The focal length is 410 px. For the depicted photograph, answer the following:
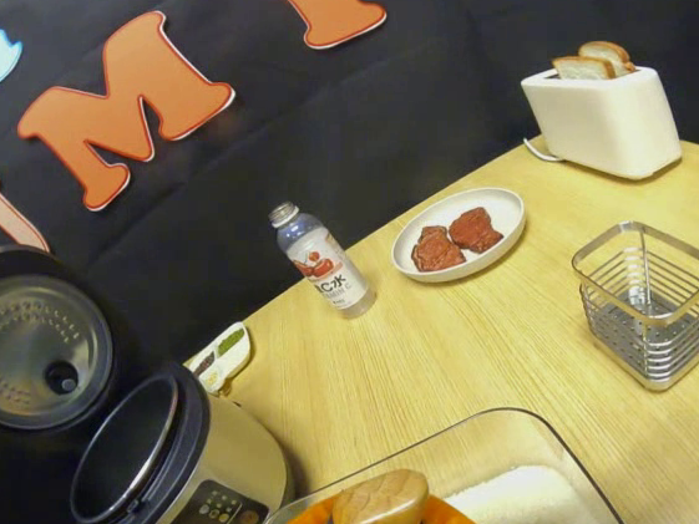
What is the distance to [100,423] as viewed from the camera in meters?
0.382

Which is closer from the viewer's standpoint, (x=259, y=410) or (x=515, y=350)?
(x=515, y=350)

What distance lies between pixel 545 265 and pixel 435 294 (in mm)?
143

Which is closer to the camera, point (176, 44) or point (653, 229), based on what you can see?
point (653, 229)

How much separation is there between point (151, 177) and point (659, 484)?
829 mm

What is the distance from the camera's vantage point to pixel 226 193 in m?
0.710

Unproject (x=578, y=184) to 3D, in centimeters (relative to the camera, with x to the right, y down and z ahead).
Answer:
(32.6, -13.9, 50.2)

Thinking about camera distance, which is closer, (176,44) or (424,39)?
(176,44)

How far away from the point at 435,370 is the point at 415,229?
0.304 metres

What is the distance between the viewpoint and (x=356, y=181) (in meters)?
0.738

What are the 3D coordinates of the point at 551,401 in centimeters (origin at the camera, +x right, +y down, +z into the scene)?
(16.1, 12.1, 26.9)

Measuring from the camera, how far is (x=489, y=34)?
0.615 m

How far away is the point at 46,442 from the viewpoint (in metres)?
0.333

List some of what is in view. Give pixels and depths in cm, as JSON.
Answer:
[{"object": "wooden spoon", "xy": [379, 515], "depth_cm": 9.2}, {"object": "small bottle", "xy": [322, 260], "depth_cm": 50.8}, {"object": "white toaster", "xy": [602, 116], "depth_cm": 39.4}, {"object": "white plate", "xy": [499, 215], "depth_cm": 53.8}]

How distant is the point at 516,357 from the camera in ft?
1.084

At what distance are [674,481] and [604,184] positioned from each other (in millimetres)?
446

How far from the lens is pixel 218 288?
0.806 m

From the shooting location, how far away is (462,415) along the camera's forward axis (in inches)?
12.22
